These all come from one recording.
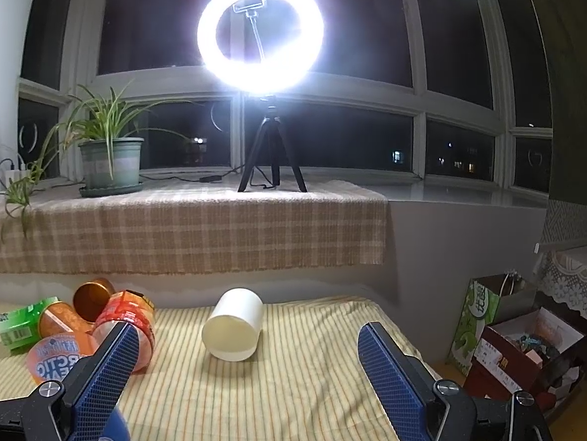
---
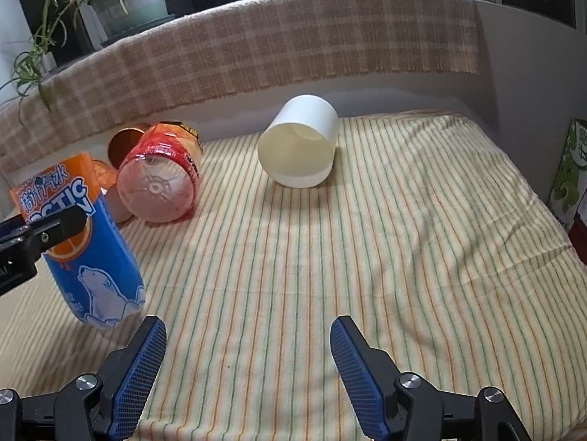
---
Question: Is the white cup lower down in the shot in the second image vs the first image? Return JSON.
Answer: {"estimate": "no"}

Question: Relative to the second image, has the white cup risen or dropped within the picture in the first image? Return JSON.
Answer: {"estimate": "dropped"}

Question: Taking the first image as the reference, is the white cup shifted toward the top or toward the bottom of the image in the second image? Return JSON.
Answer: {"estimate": "toward the top"}

